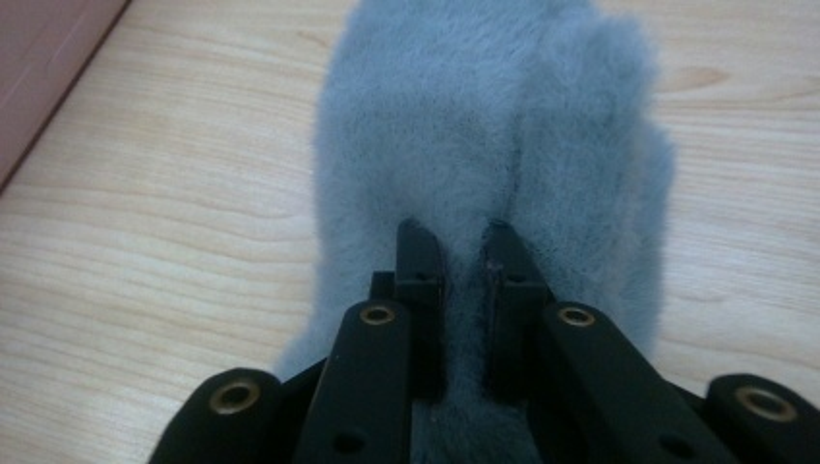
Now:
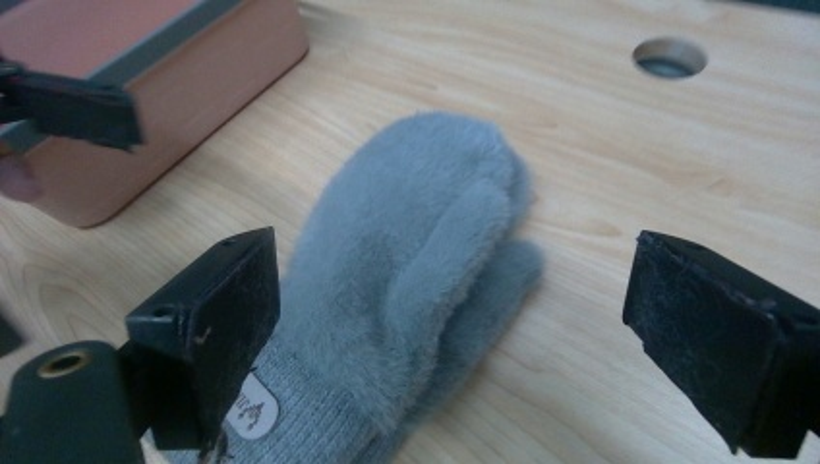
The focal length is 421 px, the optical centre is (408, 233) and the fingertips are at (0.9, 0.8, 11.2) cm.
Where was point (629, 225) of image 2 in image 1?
[732, 60]
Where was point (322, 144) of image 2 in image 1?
[240, 81]
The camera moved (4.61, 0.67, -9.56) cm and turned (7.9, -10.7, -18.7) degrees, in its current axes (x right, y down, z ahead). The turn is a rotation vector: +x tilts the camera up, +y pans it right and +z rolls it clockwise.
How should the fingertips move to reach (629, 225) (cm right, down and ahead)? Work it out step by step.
Same point in image 1: (732, 60)
Lens distortion: small
Without the rotation = (732, 60) rotated by (-7.9, 10.7, 18.7) degrees = (904, 240)
Shift in x = 904 - 629 = 275 px
Pixels from centre = 904 - 408 = 496 px
Depth = (focal length * move right - pixels from centre * move ahead) / shift = (421 * 4.61 - 496 * (-9.56)) / 275 = (1940.81 - (-4741.76)) / 275 = 6682.57 / 275 = 24.3 cm
Right of the camera = (x - centre x) * depth / focal length = (629 - 408) * 24.3 / 421 = 12.8 cm
Down from the camera = (y - centre y) * depth / focal length = (225 - 233) * 24.3 / 421 = -0.5 cm
Offset = (right, down, depth) - fingertips = (12.8, -0.5, 24.3) - (0.9, 0.8, 11.2) = (11.9, -1.3, 13.1) cm
Would closing now pinch that exact spot? no
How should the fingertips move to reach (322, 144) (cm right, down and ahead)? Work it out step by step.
Same point in image 1: (240, 81)
Lens distortion: small
Without the rotation = (240, 81) rotated by (-7.9, 10.7, 18.7) degrees = (372, 119)
Shift in x = 372 - 322 = 50 px
Pixels from centre = 372 - 408 = -36 px
Depth = (focal length * move right - pixels from centre * move ahead) / shift = (421 * 4.61 - (-36) * (-9.56)) / 50 = (1940.81 - 344.16) / 50 = 1596.65 / 50 = 31.9 cm
Right of the camera = (x - centre x) * depth / focal length = (322 - 408) * 31.9 / 421 = -6.5 cm
Down from the camera = (y - centre y) * depth / focal length = (144 - 233) * 31.9 / 421 = -6.7 cm
Offset = (right, down, depth) - fingertips = (-6.5, -6.7, 31.9) - (0.9, 0.8, 11.2) = (-7.4, -7.5, 20.7) cm
Would closing now pinch that exact spot? no
